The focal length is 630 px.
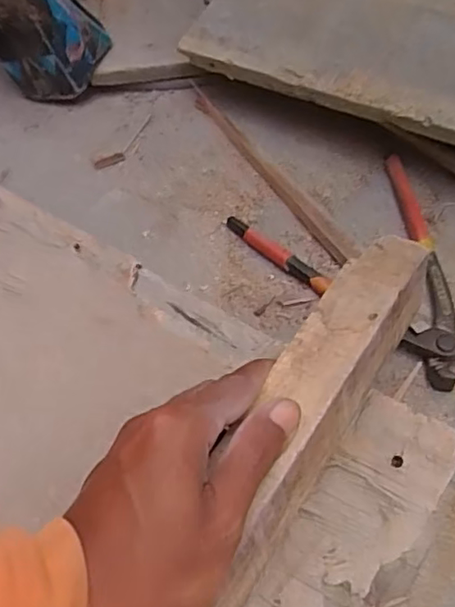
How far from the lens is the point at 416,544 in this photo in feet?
0.991

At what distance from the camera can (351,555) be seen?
0.302m

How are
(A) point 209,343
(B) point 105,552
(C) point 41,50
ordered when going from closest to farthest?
(B) point 105,552, (A) point 209,343, (C) point 41,50

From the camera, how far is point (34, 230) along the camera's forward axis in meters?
0.457

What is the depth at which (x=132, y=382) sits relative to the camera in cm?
37.3

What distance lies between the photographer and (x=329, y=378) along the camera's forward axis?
0.296 metres

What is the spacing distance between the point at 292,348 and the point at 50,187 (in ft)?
1.063

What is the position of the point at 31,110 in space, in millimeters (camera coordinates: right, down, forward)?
(-193, -191, 624)

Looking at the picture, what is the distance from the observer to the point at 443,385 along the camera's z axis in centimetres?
40.9

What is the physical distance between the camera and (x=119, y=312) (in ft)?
1.328

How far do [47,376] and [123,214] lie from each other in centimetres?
18.3

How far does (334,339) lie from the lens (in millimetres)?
310

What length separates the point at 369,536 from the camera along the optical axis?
0.306 metres

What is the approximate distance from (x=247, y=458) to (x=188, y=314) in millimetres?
158

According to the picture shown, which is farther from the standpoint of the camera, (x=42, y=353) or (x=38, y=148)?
(x=38, y=148)

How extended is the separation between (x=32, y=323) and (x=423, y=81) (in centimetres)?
33.6

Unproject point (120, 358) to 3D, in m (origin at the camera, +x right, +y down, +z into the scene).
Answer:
(-0.065, 0.033, 0.383)

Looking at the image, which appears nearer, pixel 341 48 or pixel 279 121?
pixel 341 48

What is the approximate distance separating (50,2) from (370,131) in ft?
0.980

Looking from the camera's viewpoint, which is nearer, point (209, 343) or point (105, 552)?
point (105, 552)

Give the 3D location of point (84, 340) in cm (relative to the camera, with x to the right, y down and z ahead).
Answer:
(-9.0, 2.3, 39.6)

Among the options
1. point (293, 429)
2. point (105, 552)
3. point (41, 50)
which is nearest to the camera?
point (105, 552)

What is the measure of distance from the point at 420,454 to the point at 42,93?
48.7 cm
